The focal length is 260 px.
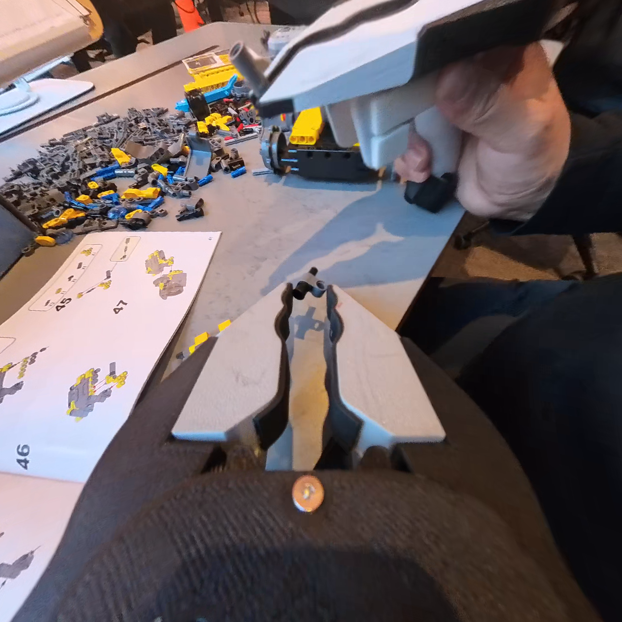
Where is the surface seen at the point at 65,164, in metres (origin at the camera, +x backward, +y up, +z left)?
(-0.295, 0.166, 0.277)

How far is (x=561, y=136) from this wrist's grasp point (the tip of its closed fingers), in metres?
0.174

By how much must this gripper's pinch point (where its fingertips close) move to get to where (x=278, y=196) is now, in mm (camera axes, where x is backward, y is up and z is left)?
(-92, 93, 30)

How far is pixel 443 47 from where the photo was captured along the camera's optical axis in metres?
0.100

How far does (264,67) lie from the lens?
10.7 cm

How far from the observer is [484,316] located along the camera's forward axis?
0.274 m

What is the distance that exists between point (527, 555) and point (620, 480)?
0.340 feet

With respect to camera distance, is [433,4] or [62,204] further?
[62,204]

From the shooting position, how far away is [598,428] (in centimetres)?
11.2

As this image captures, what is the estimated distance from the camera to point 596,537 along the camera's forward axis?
10.4 cm

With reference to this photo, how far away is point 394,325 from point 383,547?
130mm

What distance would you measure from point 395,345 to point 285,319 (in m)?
0.044

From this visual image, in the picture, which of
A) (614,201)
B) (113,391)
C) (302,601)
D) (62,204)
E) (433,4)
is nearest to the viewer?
(302,601)

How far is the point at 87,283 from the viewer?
0.659 feet

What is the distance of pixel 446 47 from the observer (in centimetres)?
10.0

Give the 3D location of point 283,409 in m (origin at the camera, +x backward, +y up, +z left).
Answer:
(-0.075, -0.028, 0.008)

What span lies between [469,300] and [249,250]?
0.789 feet

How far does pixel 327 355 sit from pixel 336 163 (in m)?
0.171

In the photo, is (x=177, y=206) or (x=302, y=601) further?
(x=177, y=206)

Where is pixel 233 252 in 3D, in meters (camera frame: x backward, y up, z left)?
(-0.209, 0.047, 0.062)

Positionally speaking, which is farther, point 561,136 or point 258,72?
point 561,136

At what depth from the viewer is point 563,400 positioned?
5.04 inches

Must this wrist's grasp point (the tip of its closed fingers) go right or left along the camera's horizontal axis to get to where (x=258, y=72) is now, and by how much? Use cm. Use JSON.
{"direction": "left", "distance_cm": 2.1}

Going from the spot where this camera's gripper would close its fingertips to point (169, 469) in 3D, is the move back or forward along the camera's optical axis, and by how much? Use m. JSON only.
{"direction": "back", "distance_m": 0.095}

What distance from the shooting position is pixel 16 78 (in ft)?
1.110

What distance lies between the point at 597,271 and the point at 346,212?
113.5 cm

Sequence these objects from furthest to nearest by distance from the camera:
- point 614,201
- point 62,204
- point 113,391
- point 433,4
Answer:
point 62,204 → point 614,201 → point 113,391 → point 433,4
